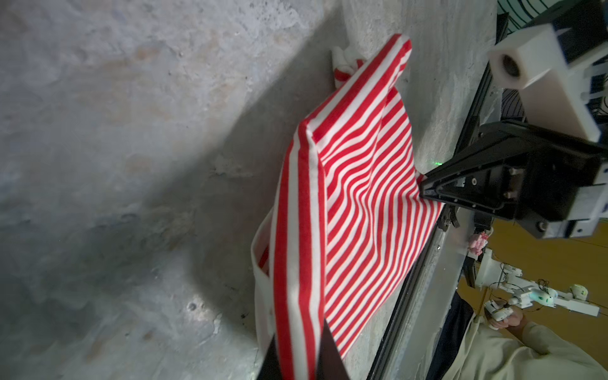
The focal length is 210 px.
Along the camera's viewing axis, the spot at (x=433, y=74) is 224 mm out.
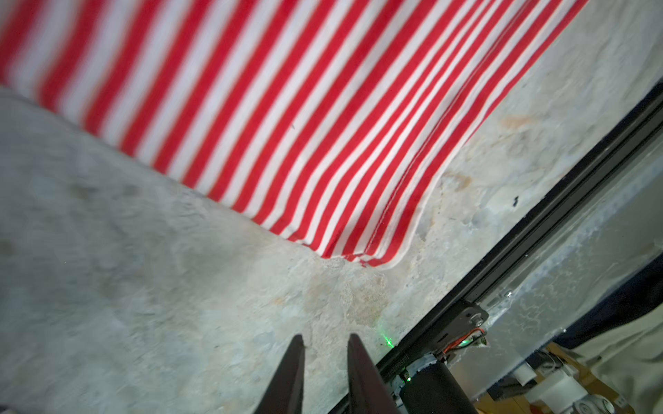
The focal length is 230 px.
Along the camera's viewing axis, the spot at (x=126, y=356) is 126 mm out.
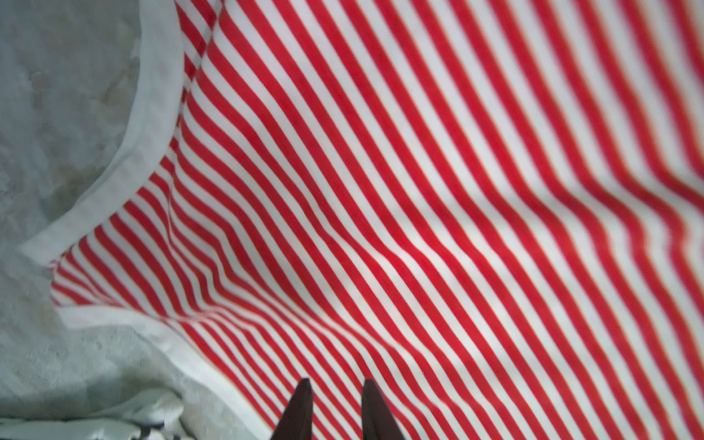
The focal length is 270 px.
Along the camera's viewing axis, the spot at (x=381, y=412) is 73 mm out.
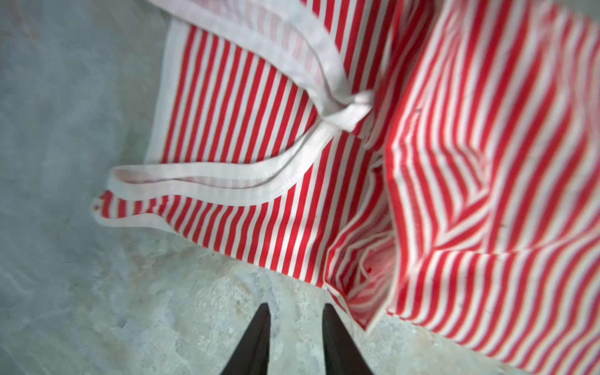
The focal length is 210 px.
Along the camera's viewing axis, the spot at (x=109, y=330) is 199 mm out.
